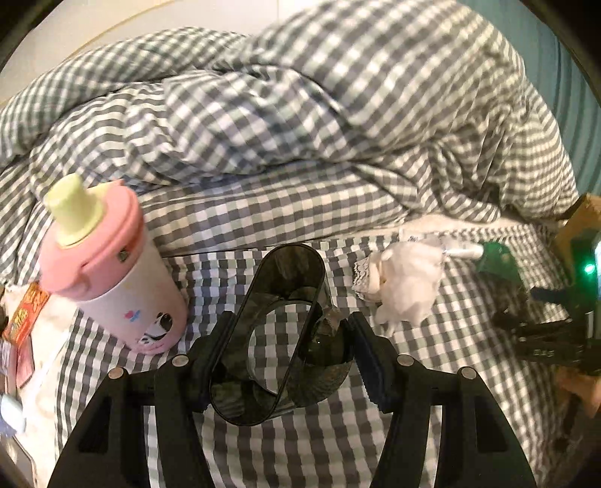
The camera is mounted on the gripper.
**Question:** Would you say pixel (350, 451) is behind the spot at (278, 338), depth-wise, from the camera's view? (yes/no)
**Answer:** no

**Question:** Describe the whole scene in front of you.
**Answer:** A black-and-white checked cloth is spread out, with a bunched-up heap of similar checked fabric behind it. A pink and white bottle stands on the left, and a crumpled whitish item lies to the right of the middle. Black gripper parts reach in from the bottom, and another dark device with a green light is at the right edge.

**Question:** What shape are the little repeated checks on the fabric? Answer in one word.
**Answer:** Square

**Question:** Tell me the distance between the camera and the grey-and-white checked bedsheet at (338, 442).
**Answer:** 12.1 cm

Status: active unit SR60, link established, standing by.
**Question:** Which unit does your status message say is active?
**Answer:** The active unit is SR60.

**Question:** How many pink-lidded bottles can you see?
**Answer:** Just one

